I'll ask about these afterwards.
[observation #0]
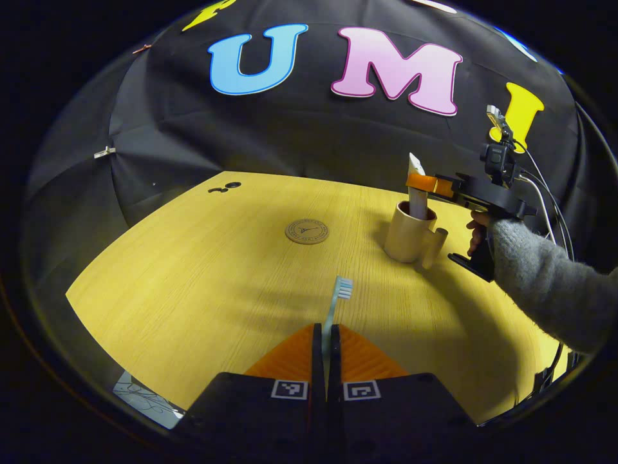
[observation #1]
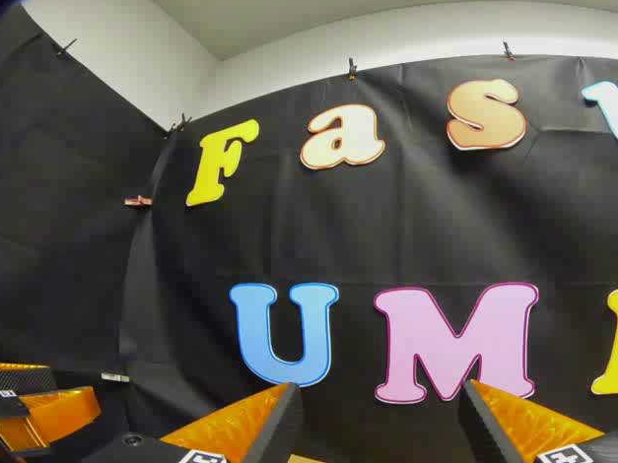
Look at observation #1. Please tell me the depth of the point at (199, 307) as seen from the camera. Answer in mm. 904 millimeters from the camera.
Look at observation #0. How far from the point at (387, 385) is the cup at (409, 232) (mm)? About 315 millimeters apart.
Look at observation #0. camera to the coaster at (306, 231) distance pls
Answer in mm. The camera is 441 millimeters from the coaster at (306, 231).
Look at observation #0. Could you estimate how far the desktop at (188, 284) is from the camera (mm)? 294 millimeters or so.
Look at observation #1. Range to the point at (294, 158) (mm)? The depth is 899 millimeters.
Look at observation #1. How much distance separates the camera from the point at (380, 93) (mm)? Somewhere near 852 millimeters.
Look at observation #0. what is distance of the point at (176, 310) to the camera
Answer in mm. Roughly 245 millimeters from the viewpoint.
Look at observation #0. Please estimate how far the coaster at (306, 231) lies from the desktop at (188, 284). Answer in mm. 266 millimeters
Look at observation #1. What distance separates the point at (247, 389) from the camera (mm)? The point at (247, 389) sits about 775 millimeters away.
